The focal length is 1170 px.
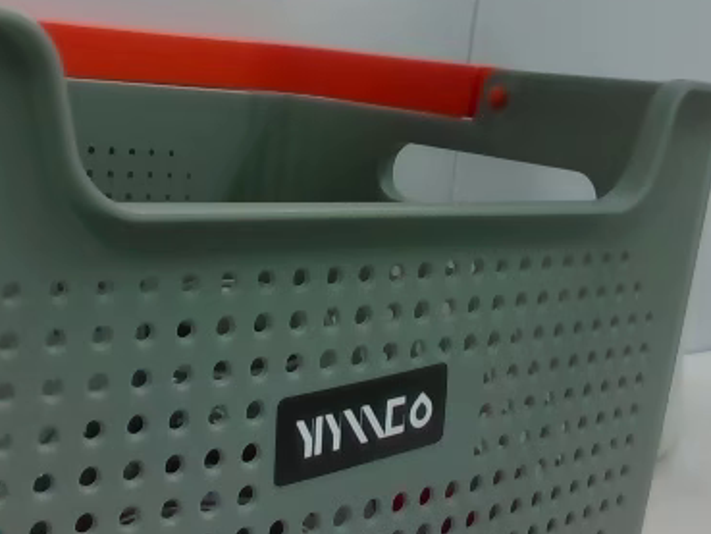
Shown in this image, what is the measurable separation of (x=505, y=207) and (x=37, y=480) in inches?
5.46

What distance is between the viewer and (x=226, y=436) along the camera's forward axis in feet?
0.870

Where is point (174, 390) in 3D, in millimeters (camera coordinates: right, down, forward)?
(-39, 27, 254)

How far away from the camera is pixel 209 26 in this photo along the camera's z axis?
0.555 meters

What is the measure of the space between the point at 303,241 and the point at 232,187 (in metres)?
0.301

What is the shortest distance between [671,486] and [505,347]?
306mm

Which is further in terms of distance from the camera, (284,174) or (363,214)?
(284,174)

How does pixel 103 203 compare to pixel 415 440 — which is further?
pixel 415 440

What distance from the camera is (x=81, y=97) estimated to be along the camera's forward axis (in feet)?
1.645

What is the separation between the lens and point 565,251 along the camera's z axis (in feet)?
1.107

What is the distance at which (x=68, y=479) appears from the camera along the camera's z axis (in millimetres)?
241

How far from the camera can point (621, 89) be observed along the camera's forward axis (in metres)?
0.444

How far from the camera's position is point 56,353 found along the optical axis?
0.233m

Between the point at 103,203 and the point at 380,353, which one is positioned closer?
the point at 103,203

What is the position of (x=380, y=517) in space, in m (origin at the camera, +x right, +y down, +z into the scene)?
(0.006, 0.064, 0.306)

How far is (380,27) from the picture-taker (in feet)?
2.048

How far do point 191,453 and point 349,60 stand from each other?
1.052 feet

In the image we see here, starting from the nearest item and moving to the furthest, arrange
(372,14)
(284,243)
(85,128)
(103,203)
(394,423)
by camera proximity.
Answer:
(103,203), (284,243), (394,423), (85,128), (372,14)

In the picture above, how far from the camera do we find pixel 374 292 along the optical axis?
0.940 ft

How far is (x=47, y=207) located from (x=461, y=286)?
0.123 meters

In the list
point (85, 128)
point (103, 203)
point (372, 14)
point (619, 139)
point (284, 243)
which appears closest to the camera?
point (103, 203)

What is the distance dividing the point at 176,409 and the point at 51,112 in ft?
0.245

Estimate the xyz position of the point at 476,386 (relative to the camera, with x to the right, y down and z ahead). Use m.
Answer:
(0.033, 0.032, 0.322)
